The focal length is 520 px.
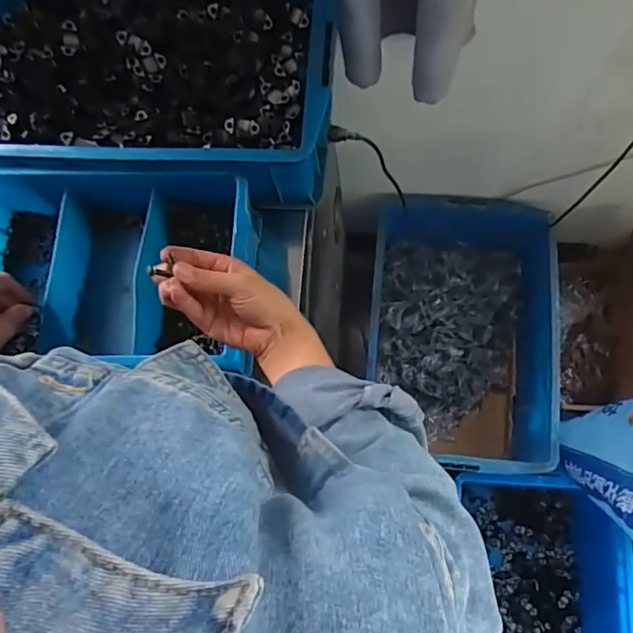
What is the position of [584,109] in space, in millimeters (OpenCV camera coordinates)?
(491, -376, 924)

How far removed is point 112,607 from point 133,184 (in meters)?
0.559

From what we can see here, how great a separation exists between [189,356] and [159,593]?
203 mm

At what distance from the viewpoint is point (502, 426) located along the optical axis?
147.3 centimetres

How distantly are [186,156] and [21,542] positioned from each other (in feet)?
1.675

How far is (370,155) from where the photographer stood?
119.7 centimetres

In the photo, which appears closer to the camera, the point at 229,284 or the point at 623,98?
the point at 229,284

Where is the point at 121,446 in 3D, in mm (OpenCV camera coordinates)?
(-86, 59, 239)

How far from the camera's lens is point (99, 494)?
0.680 ft

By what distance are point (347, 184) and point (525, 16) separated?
0.531 meters

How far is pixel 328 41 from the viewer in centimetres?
63.1

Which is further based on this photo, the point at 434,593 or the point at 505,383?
the point at 505,383

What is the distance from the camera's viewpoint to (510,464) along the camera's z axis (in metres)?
1.089

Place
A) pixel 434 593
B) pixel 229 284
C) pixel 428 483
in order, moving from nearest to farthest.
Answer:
pixel 434 593 → pixel 428 483 → pixel 229 284

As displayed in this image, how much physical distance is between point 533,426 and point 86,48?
45.22 inches

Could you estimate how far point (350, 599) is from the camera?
6.97 inches

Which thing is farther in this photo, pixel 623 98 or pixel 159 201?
pixel 623 98

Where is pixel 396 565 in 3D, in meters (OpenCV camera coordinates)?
(0.032, 0.100, 0.201)

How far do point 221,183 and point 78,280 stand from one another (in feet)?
0.732

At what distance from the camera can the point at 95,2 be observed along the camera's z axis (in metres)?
0.683

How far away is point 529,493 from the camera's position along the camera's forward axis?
140.0cm

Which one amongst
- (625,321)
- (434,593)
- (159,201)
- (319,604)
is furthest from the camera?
(625,321)

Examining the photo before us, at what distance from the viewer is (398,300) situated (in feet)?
4.944
